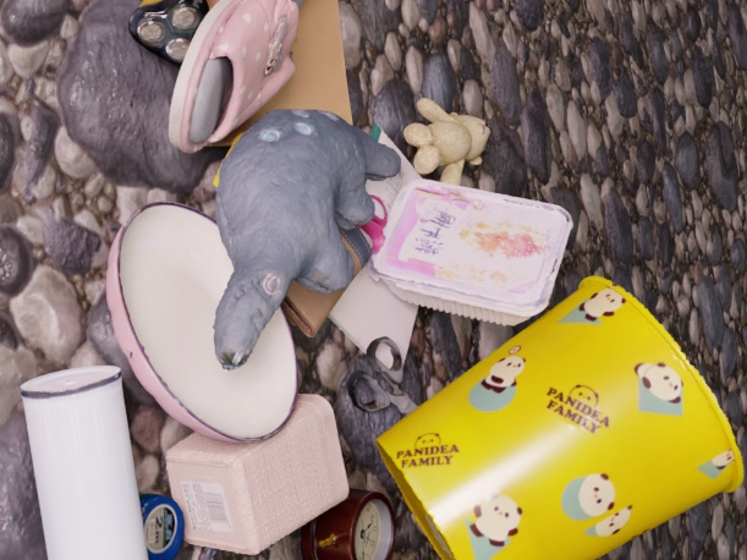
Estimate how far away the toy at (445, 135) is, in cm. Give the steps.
Edges: (402, 130), (481, 160)
True size ≈ 8.7 cm
Apparent size = √((481 - 402)² + (160 - 130)²) = 85 px
Focal length ≈ 1120 px
Distance from the camera = focal length · true size / apparent size = 1120 · 8.7 / 85 = 114.6 cm
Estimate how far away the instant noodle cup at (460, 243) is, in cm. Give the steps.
Edges: (384, 229), (558, 272)
True size ≈ 17.3 cm
Apparent size = √((558 - 384)² + (272 - 229)²) = 179 px
Distance from the camera = focal length · true size / apparent size = 1120 · 17.3 / 179 = 108.2 cm
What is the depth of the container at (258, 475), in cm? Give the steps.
Edges: (171, 497), (339, 436)
True size ≈ 13.7 cm
Apparent size = √((339 - 171)² + (497 - 436)²) = 179 px
Distance from the camera = focal length · true size / apparent size = 1120 · 13.7 / 179 = 85.7 cm
